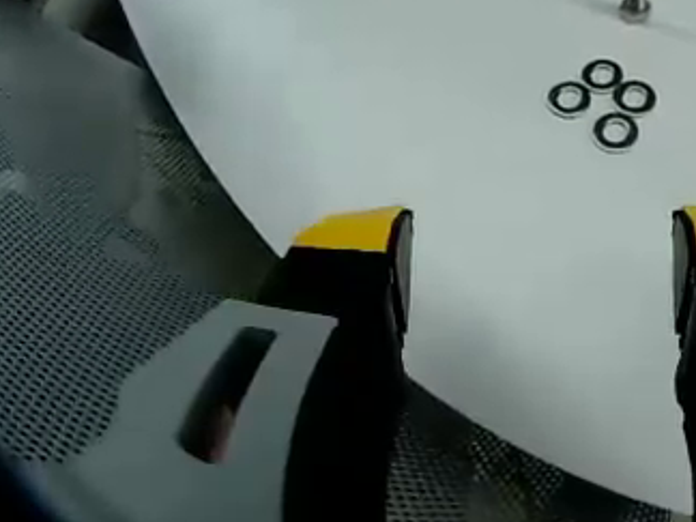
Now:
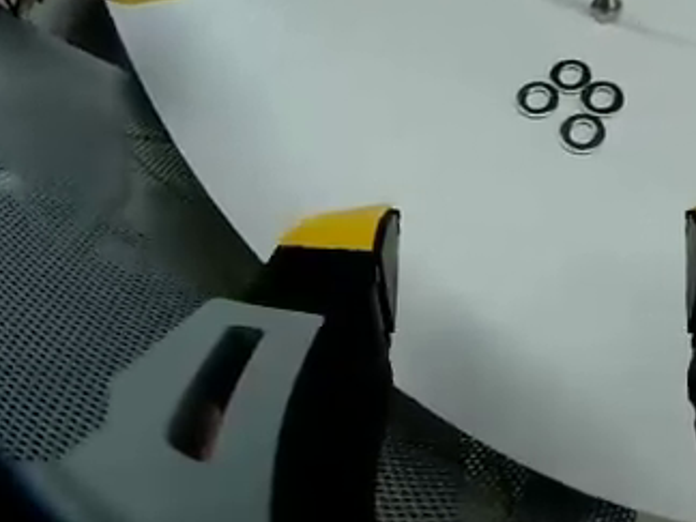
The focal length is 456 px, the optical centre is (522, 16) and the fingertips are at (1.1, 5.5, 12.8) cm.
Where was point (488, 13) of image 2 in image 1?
[516, 15]
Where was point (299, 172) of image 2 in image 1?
[317, 171]
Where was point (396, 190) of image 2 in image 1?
[412, 190]
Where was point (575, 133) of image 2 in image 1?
[608, 132]
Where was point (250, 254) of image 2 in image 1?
[266, 250]
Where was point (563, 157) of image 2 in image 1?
[595, 156]
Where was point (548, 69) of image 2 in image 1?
[580, 69]
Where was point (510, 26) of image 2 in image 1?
[535, 29]
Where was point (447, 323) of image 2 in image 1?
[460, 322]
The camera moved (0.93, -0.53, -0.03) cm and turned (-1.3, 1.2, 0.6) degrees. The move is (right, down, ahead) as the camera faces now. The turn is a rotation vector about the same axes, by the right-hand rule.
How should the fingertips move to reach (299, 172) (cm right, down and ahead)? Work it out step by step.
Match in image 1: (317, 171)
Lens distortion: too large to triangulate
Depth by eye ≈ 19.2 cm
Right of the camera ≈ -10.8 cm
Down from the camera ≈ 7.6 cm
From the fingertips = (right, down, depth) - fingertips = (-10.8, 7.6, 19.2) - (1.1, 5.5, 12.8) = (-11.9, 2.1, 6.4) cm
Between the fingers? no
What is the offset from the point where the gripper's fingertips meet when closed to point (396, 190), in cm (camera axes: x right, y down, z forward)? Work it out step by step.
Match in image 1: (412, 190)
Lens distortion: too large to triangulate
Depth by eye ≈ 18.2 cm
Right of the camera ≈ -5.5 cm
Down from the camera ≈ 7.5 cm
From the fingertips = (right, down, depth) - fingertips = (-5.5, 7.5, 18.2) - (1.1, 5.5, 12.8) = (-6.6, 2.0, 5.4) cm
Between the fingers? no
